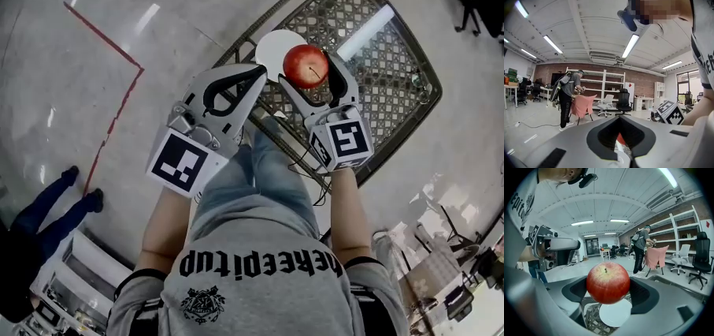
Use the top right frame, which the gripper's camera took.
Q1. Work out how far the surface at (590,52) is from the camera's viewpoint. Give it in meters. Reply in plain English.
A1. The surface at (590,52) appears at a camera distance of 2.70 m.

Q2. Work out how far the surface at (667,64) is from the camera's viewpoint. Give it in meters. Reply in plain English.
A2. The surface at (667,64) appears at a camera distance of 2.34 m.

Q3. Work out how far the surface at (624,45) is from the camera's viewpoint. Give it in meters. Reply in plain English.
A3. The surface at (624,45) appears at a camera distance of 2.10 m.

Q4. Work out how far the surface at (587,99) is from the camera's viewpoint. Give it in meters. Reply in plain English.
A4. The surface at (587,99) appears at a camera distance of 1.36 m.

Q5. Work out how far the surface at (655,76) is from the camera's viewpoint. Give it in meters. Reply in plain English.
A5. The surface at (655,76) appears at a camera distance of 3.54 m.

